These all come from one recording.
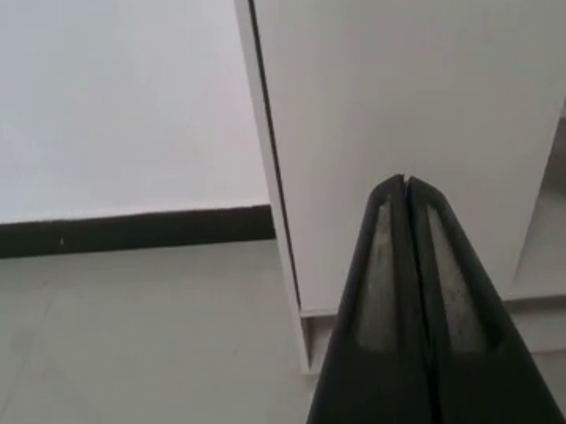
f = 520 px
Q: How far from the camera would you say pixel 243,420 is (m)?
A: 0.652 m
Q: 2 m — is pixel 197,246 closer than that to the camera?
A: Yes
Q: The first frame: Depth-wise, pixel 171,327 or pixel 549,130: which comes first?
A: Pixel 549,130
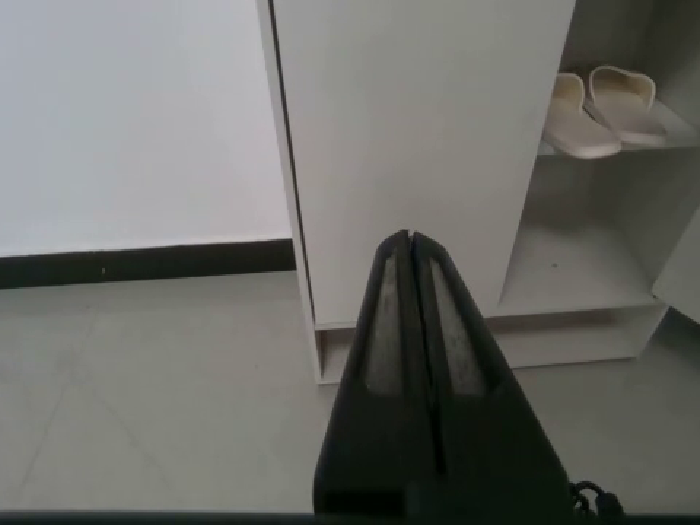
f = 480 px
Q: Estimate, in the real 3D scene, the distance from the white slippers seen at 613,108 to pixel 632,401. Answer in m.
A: 0.421 m
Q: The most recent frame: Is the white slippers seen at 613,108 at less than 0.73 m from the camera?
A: Yes
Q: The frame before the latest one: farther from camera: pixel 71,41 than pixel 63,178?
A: No
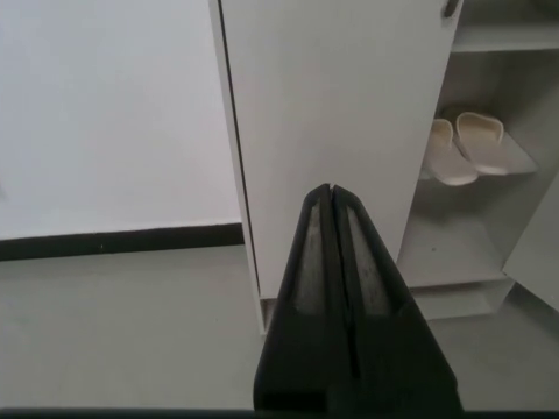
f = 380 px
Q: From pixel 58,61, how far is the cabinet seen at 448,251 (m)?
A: 0.802 m
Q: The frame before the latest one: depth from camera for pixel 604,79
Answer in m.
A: 0.596 m
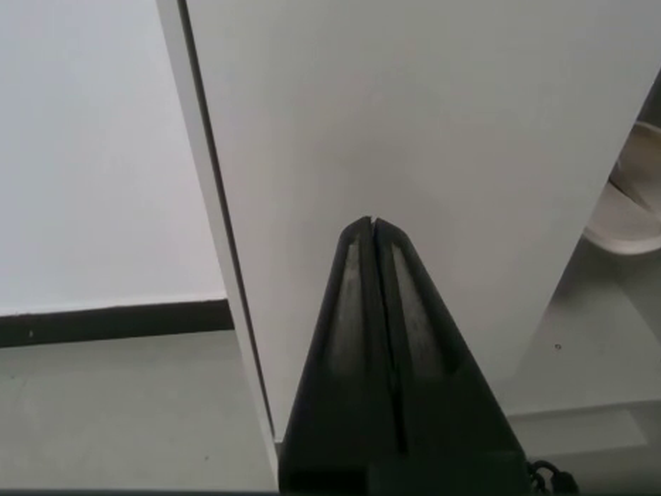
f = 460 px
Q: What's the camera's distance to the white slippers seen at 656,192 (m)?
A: 0.417 m
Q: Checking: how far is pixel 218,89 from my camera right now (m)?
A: 0.207 m
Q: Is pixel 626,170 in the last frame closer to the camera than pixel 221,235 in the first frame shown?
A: Yes
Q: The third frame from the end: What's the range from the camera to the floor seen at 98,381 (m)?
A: 0.742 m
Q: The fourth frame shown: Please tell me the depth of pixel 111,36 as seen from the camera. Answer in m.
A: 0.448 m
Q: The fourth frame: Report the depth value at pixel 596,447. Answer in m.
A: 0.600 m
